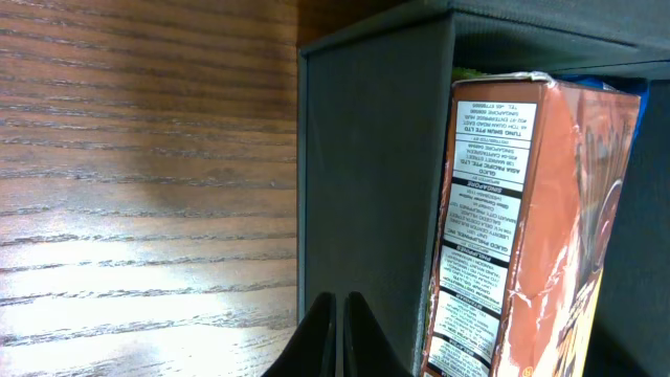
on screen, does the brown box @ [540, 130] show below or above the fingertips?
Above
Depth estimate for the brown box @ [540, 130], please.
0.070 m
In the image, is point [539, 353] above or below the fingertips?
Below
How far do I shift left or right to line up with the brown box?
Right 0.043 m
